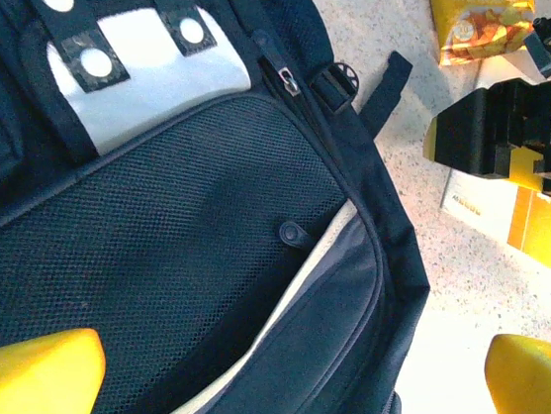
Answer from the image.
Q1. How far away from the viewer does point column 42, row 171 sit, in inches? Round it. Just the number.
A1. 7

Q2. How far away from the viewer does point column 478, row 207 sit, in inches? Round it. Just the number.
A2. 14

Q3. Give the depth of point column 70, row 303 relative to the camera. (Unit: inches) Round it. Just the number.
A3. 6

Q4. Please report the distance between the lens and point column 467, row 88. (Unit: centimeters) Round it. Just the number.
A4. 39

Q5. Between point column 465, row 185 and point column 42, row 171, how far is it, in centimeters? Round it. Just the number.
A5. 34

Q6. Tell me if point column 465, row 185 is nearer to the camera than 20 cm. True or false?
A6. False.

